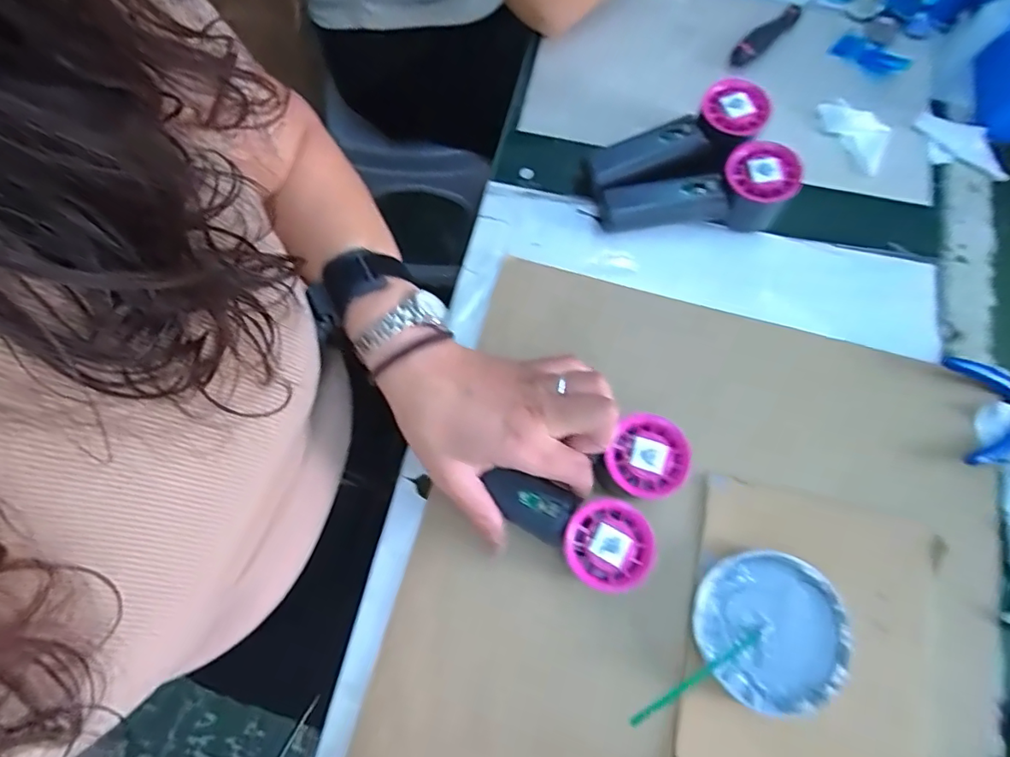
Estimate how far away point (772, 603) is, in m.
0.36
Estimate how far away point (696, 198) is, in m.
0.42
